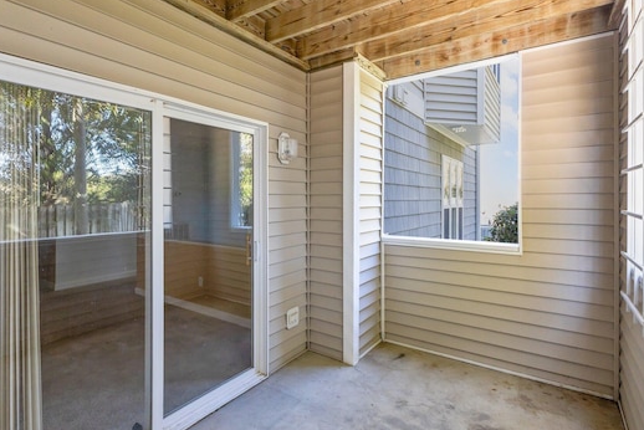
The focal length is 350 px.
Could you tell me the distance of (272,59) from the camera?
2.89m

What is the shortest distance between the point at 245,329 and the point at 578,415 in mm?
2382

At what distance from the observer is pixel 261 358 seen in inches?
113

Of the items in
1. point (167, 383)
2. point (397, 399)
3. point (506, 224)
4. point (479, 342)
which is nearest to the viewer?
point (167, 383)

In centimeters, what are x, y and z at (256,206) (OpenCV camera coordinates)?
(-54, -7, 277)

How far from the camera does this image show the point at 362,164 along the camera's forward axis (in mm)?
3237

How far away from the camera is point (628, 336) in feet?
7.71

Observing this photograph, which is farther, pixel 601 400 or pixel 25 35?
pixel 601 400

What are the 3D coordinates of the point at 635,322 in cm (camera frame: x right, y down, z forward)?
(176, 60, 210)

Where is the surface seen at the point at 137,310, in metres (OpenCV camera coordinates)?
(-1.09, 0.55, 1.99)

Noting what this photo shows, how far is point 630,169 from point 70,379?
3.19 meters

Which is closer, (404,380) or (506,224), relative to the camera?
(404,380)

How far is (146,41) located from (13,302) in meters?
1.53

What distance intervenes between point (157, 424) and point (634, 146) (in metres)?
3.27

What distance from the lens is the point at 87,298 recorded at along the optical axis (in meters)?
1.76

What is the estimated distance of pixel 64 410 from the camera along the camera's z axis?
173 cm

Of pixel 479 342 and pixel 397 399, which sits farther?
pixel 479 342

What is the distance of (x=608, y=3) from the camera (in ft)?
7.54

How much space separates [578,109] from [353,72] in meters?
1.73

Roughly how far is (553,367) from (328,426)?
1.85 m

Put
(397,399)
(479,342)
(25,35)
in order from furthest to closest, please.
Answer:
(479,342)
(397,399)
(25,35)

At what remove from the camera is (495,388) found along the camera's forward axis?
2826 millimetres

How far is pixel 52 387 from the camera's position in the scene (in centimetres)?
167
